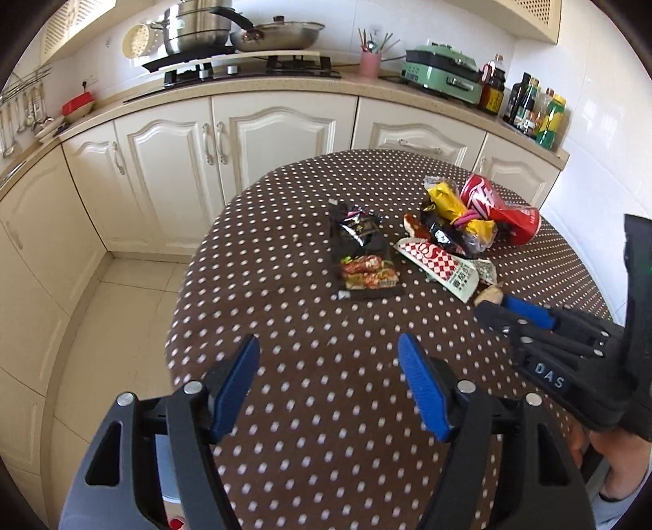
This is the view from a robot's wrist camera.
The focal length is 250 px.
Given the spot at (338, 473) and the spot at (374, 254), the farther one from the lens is the spot at (374, 254).
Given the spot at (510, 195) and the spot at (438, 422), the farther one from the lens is the spot at (510, 195).
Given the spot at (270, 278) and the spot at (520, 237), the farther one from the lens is the spot at (520, 237).
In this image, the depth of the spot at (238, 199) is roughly 9.8 in.
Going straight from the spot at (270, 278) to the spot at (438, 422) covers 5.9 in.
